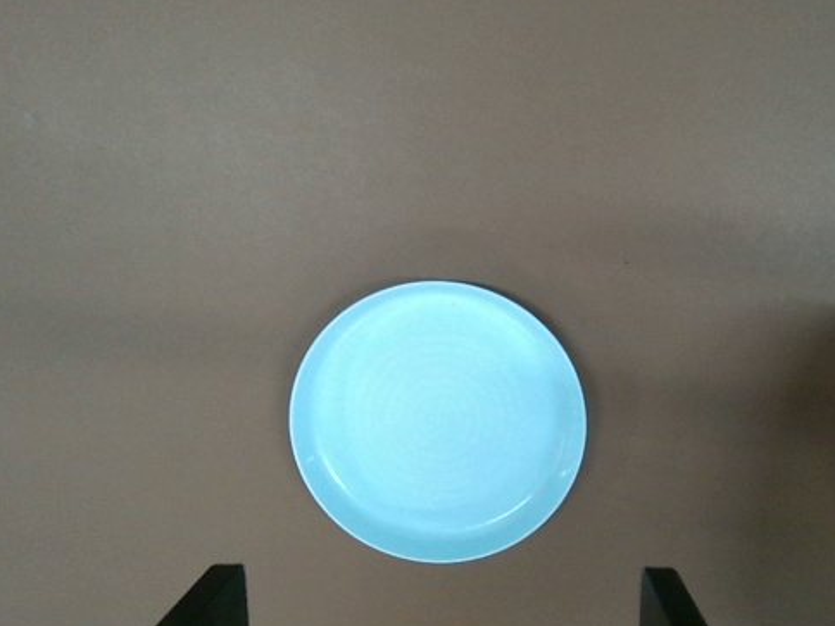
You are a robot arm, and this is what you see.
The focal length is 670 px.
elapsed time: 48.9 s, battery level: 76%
Operator: how far left or right do the fingers have to go to be in line with the blue plate at x=440, y=423
Use m. A rough figure will do.
Robot: 0.02 m to the left.
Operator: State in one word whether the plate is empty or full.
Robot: Empty
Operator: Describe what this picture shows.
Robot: A round, light blue plate sits on a plain brownish-grey surface, with two dark gripper fingertips visible at the bottom edge.
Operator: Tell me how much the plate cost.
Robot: I can't tell the plate's price from the photo.
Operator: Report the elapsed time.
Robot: The elapsed time is 48.9 s.
